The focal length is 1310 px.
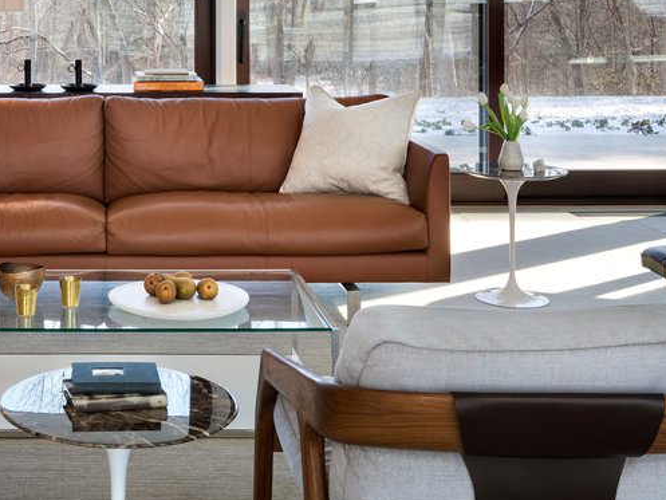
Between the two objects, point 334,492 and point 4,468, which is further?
point 4,468

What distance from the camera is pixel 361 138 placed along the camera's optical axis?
16.7 feet

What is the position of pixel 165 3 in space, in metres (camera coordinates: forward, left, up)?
(7.29, 0.94, 1.39)

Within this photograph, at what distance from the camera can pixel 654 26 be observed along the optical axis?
7751 millimetres

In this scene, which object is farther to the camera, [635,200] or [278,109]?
[635,200]

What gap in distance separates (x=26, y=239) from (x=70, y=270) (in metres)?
0.80

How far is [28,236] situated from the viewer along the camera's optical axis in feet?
15.4

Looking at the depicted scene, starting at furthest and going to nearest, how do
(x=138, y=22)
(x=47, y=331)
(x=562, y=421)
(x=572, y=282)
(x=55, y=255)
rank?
(x=138, y=22) → (x=572, y=282) → (x=55, y=255) → (x=47, y=331) → (x=562, y=421)

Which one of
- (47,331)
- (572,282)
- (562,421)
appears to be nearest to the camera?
(562,421)

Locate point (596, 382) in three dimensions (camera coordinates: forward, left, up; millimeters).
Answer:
(1969, -372, -186)

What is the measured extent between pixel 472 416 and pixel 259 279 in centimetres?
190

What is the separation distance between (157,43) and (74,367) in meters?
5.00

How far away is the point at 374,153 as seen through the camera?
508 cm

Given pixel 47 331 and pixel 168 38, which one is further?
pixel 168 38

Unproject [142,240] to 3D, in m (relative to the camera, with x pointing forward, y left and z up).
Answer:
(4.81, 0.70, 0.03)

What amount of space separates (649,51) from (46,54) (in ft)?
11.3

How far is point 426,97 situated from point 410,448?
19.0 ft

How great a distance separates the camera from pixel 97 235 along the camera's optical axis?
477 cm

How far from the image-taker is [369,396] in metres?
1.96

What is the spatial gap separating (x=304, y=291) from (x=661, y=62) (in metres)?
4.77

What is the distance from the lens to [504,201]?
7.78m

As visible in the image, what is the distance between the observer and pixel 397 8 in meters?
7.52

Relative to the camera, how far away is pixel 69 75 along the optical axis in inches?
286
